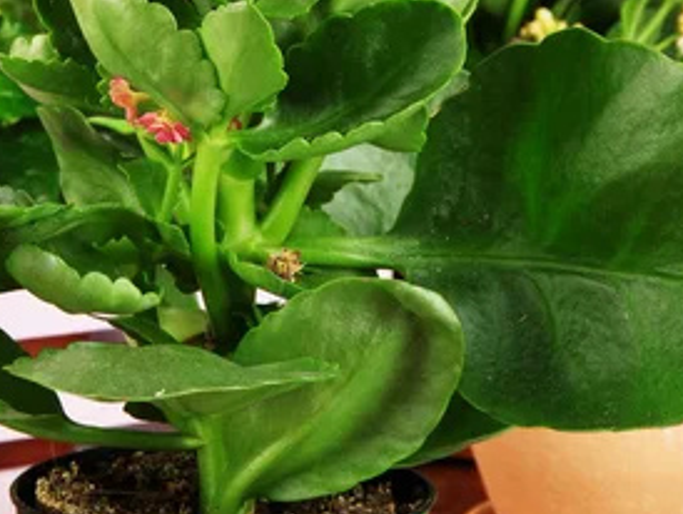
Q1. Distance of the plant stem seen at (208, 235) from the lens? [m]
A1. 0.857 m

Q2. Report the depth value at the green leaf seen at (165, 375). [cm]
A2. 79.0 cm

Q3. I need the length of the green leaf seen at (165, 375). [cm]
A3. 8.8 cm

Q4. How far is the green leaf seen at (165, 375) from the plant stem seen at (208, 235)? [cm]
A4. 7.8 cm

